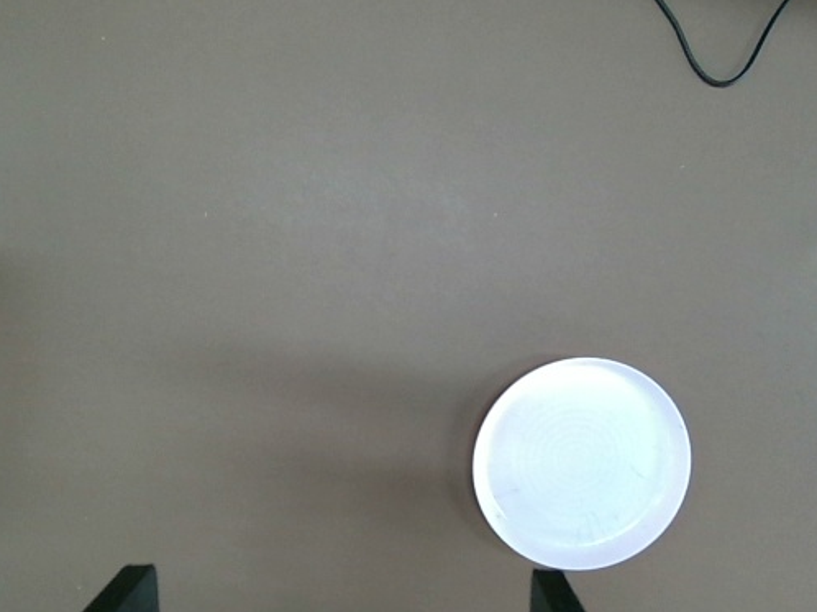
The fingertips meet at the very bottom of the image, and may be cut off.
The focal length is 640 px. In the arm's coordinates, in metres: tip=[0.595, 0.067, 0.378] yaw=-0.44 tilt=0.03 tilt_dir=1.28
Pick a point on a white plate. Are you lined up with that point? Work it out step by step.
White plate: at (581, 461)
Going straight down, the gripper lands at: (378, 385)
Error right in the picture ≈ 0.175 m
Error up in the picture ≈ -0.068 m
Picture right, in the arm's axes = (cos(yaw), sin(yaw)) = (cos(-0.44), sin(-0.44)) = (0.905, -0.426)
Picture up, in the arm's axes = (-sin(yaw), cos(yaw)) = (0.426, 0.905)
Move = error right × picture right + error up × picture up = 0.175 × (0.905, -0.426) + (-0.068) × (0.426, 0.905) = (0.129, -0.136) m
Target = tip + move = (0.595, 0.067) + (0.129, -0.136) = (0.724, -0.069) m
Distance to move = √(0.129² + (-0.136)²) = 0.187 m
Lined up (within 0.02 m)? 0.187 ≥ 0.02, so no
